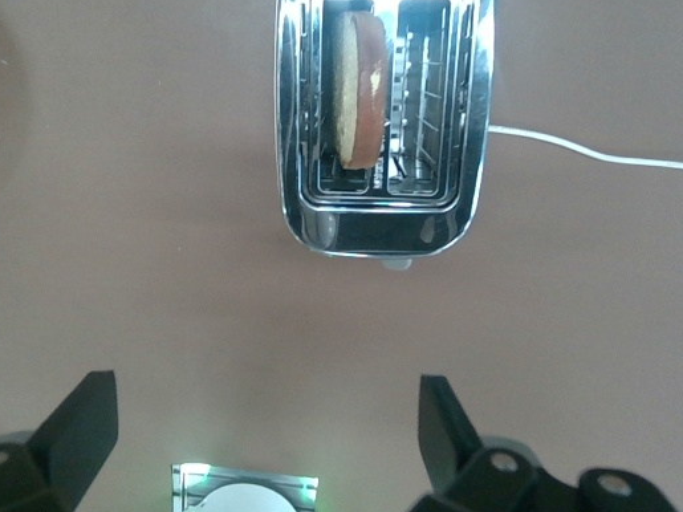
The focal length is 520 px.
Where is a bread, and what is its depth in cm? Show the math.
Pixel: (361, 61)
Opposite edges: (360, 12), (360, 167)
Apparent span = 167 − 12 = 155 px
Actual span ≈ 9.9 cm
Depth = focal length × actual span ÷ apparent span = 520 × 9.9 ÷ 155 = 33.2 cm
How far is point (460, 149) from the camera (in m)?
0.378
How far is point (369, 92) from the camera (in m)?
0.315
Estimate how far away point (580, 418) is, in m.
0.627
